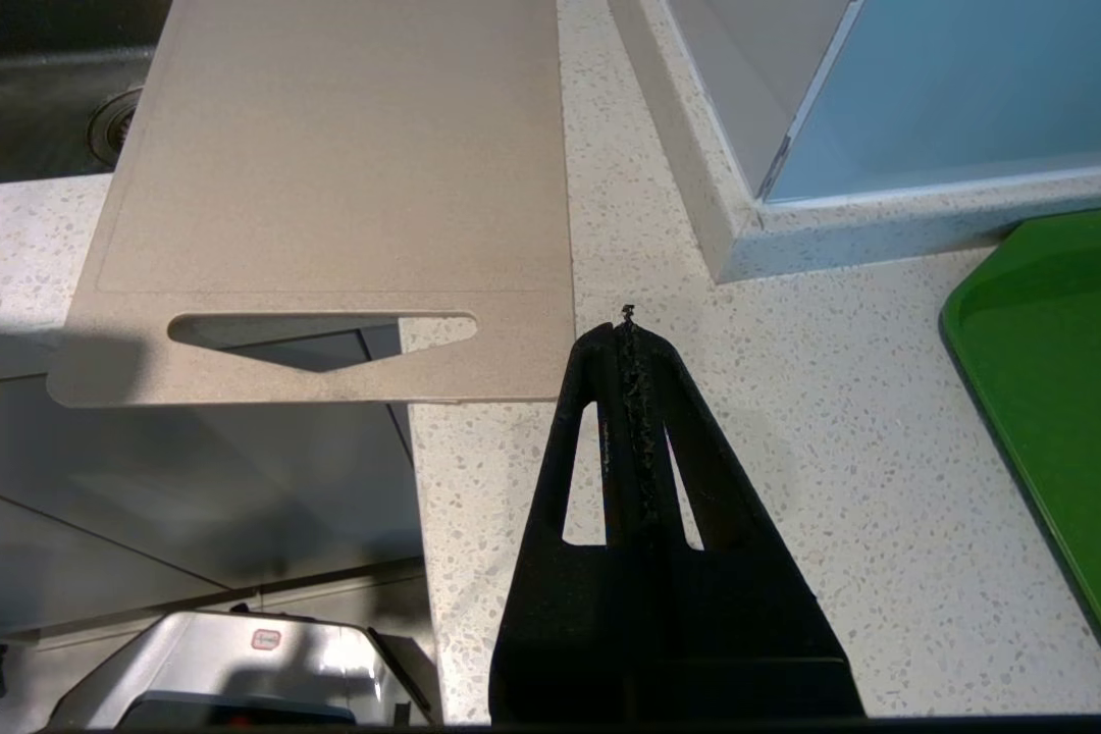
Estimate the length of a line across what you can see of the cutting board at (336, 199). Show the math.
Actual size ≈ 25.1 cm
Endpoints: (105, 203), (566, 197)
Size in pixels = √((566 - 105)² + (203 - 197)²) = 461 px
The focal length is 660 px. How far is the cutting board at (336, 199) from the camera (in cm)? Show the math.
Depth = focal length × actual size / size in pixels = 660 × 25.1 / 461 = 35.9 cm
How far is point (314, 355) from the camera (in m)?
0.339
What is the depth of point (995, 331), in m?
0.381
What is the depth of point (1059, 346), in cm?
38.1
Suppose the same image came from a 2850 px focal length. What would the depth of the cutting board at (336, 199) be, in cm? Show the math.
Depth = focal length × actual size / size in pixels = 2850 × 25.1 / 461 = 155.2 cm
